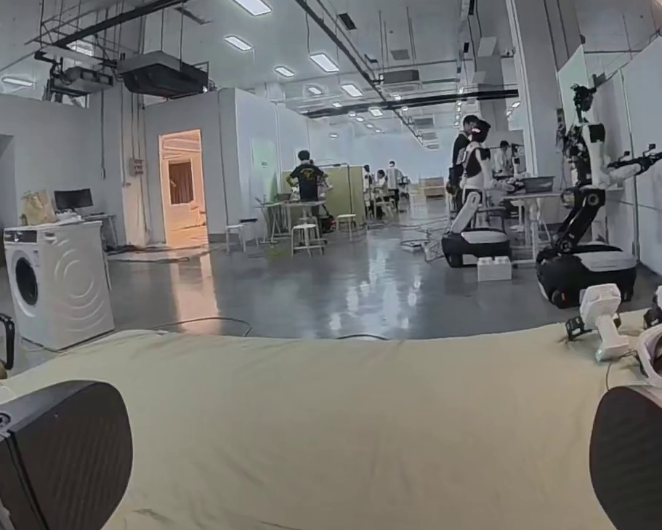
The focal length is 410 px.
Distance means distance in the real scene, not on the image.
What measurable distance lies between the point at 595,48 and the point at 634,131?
4556 millimetres

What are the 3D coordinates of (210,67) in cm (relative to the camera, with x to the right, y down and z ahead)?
(-249.6, -382.1, 737.2)

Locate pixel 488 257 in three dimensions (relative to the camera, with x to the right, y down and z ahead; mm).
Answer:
(1544, -38, 3873)

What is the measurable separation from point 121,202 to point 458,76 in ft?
22.430

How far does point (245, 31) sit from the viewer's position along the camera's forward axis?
23.228 ft

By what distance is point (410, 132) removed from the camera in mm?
7163

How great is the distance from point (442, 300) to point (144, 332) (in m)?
2.330

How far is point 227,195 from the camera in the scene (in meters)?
7.271

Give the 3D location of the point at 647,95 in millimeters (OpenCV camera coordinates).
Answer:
(2342, -1153, 2253)

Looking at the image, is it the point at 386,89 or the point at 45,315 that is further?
the point at 386,89

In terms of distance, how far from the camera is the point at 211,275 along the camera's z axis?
5083 mm

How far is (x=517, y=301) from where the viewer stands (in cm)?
287.2

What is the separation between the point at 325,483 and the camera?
638 mm

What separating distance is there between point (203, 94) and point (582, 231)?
691.5cm

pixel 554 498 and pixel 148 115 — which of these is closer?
pixel 554 498

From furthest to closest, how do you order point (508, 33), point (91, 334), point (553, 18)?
1. point (508, 33)
2. point (553, 18)
3. point (91, 334)

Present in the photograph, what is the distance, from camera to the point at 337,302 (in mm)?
3550

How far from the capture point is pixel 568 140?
2466 mm

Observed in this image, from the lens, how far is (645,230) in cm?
275.3

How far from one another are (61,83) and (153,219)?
3200mm

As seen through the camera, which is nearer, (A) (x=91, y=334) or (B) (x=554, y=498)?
(B) (x=554, y=498)

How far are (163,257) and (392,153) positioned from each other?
4.394 metres

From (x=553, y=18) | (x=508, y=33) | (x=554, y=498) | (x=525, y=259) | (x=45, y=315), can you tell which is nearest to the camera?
(x=554, y=498)
